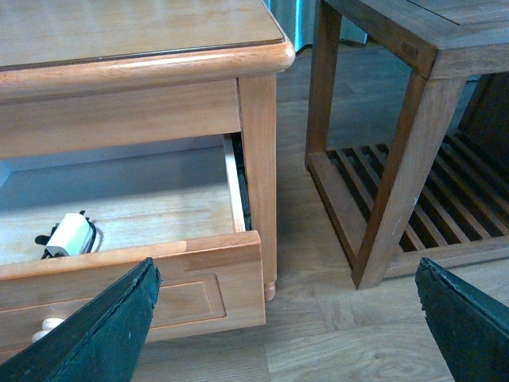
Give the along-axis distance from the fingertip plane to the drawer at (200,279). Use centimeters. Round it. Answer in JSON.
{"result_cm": 11}
